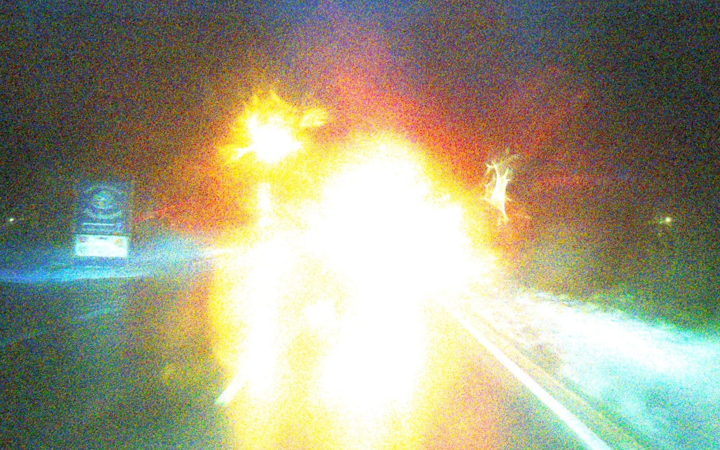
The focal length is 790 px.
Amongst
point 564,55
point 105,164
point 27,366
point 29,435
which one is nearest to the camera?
point 29,435

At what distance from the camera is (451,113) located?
69.9 meters

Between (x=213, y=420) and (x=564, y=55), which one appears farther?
(x=564, y=55)

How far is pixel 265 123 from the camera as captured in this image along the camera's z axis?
44154 millimetres

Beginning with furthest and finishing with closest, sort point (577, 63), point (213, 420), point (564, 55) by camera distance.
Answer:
point (577, 63) → point (564, 55) → point (213, 420)

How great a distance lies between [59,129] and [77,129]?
57.6 inches

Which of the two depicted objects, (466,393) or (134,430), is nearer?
(134,430)

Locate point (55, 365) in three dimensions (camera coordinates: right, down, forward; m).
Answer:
(-3.32, 1.46, 8.72)

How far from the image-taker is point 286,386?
7.76m

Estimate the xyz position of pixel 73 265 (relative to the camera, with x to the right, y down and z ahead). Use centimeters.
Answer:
(-842, 115, 2354)

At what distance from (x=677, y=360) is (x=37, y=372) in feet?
22.3

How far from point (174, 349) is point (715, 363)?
6.31 m

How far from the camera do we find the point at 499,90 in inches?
2817

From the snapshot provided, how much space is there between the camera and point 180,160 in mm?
43432

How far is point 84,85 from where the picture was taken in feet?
154

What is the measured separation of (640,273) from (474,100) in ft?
161

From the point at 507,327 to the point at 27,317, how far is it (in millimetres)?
7764

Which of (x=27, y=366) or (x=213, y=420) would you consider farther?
(x=27, y=366)

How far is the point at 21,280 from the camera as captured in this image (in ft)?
70.1

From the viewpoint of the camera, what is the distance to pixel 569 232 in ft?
142

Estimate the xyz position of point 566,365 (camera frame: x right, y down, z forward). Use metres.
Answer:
(2.31, 1.49, 8.74)

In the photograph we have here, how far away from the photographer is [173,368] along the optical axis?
28.9 ft

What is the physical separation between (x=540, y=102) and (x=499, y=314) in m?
5.25
